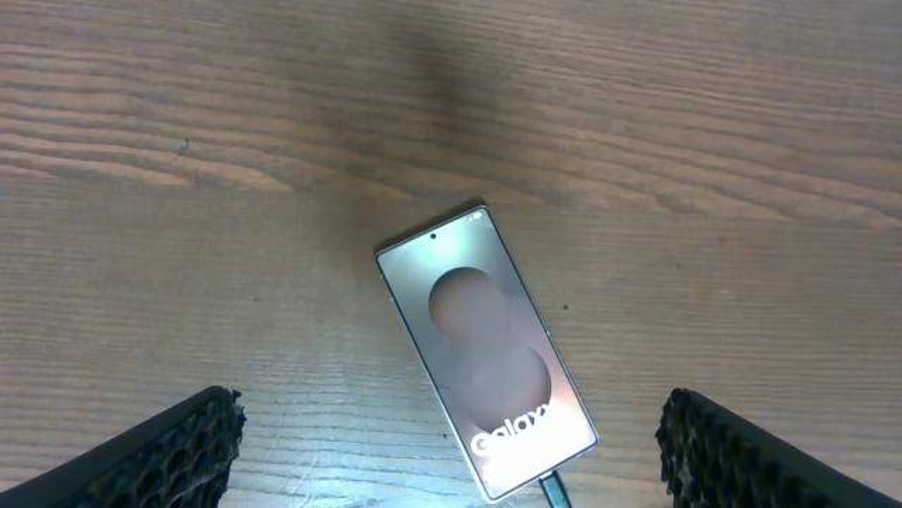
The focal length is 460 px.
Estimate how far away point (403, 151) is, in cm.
29.2
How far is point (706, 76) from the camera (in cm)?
32.9
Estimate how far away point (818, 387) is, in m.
0.31
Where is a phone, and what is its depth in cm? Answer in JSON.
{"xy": [502, 381], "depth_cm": 27.2}
